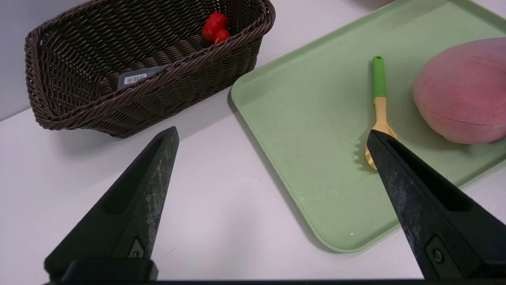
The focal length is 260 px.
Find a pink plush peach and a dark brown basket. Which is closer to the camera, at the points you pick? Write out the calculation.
Pink plush peach: at (459, 91), depth ≈ 23.6 cm
Dark brown basket: at (113, 37), depth ≈ 38.8 cm
Depths: 23.6 < 38.8
Answer: pink plush peach
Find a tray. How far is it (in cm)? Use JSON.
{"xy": [303, 98], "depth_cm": 34.9}
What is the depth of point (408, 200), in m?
0.091
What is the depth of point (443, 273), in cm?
7.3
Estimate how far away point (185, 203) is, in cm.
30.4
